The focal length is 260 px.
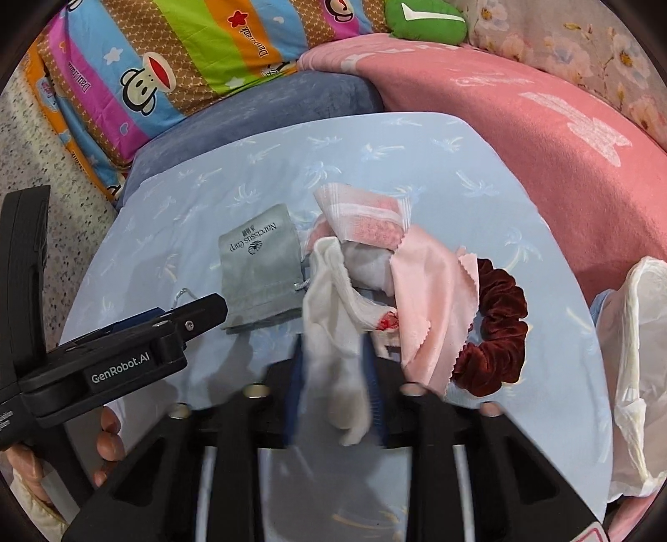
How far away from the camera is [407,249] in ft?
0.452

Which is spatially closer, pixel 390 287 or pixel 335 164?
pixel 390 287

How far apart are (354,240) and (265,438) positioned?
4.03 inches

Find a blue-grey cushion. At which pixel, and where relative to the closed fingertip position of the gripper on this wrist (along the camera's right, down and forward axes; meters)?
[258, 112], offset (-0.184, -0.435, 0.371)

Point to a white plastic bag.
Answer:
(637, 375)

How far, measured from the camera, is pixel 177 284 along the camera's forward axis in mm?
220

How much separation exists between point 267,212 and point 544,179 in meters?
0.373

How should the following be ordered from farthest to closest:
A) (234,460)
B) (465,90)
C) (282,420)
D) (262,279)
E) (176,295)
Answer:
(465,90)
(176,295)
(262,279)
(282,420)
(234,460)

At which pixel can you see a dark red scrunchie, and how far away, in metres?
(495, 330), 0.127 metres

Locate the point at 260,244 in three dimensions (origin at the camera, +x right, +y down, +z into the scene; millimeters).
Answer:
(-60, -29, 201)

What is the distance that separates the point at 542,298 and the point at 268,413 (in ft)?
0.635

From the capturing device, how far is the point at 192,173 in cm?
35.7

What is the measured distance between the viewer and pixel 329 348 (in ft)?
0.405

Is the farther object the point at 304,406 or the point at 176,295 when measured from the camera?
the point at 176,295

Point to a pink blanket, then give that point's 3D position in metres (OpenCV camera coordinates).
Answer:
(520, 124), at (0.267, -0.225, 0.248)

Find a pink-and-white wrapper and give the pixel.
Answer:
(367, 216)

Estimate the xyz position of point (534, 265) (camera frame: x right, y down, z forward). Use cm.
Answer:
(16.0, -1.2, 16.3)

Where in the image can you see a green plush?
[420,21]

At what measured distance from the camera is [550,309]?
0.141 m

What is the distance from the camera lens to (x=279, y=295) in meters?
0.174

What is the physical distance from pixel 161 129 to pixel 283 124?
50.0 centimetres

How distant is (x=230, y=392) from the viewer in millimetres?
155

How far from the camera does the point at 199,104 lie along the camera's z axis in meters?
0.637
